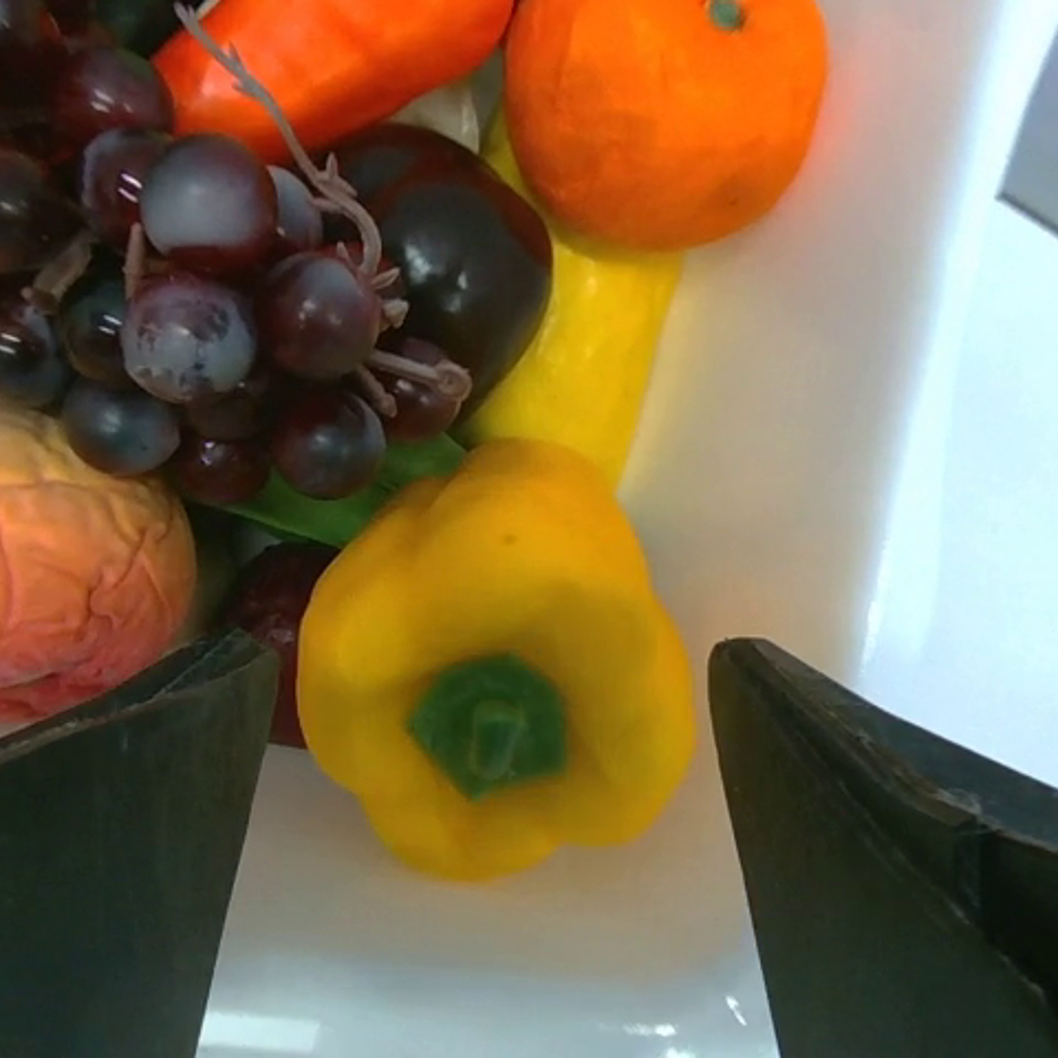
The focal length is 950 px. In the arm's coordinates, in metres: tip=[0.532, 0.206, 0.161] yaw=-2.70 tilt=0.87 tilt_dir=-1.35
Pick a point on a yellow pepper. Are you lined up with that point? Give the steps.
Yellow pepper: at (492, 598)
Going straight down, the gripper lands at: (473, 632)
Error right in the image ≈ 0.003 m
Error up in the image ≈ 0.005 m
Image right, in the arm's axes = (cos(yaw), sin(yaw)) = (cos(-2.70), sin(-2.70)) = (-0.904, -0.427)
Image up, in the arm's axes = (-sin(yaw), cos(yaw)) = (0.427, -0.904)
Move = error right × image right + error up × image up = 0.003 × (-0.904, -0.427) + 0.005 × (0.427, -0.904) = (-0.001, -0.006) m
New position = tip + move = (0.532, 0.206) + (-0.001, -0.006) = (0.531, 0.200) m
Distance to move = √((-0.001)² + (-0.006)²) = 0.006 m
Lined up (within 0.02 m)? 0.006 < 0.02, so yes
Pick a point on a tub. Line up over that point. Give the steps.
Tub: at (900, 375)
Going straight down, the gripper lands at: (473, 632)
Error right in the image ≈ 0.076 m
Error up in the image ≈ 0.045 m
Image right, in the arm's axes = (cos(yaw), sin(yaw)) = (cos(-2.70), sin(-2.70)) = (-0.904, -0.427)
Image up, in the arm's axes = (-sin(yaw), cos(yaw)) = (0.427, -0.904)
Move = error right × image right + error up × image up = 0.076 × (-0.904, -0.427) + 0.045 × (0.427, -0.904) = (-0.049, -0.073) m
New position = tip + move = (0.532, 0.206) + (-0.049, -0.073) = (0.483, 0.133) m
Distance to move = √((-0.049)² + (-0.073)²) = 0.088 m
Lined up to begin with (within 0.02 m)? 0.088 ≥ 0.02, so no
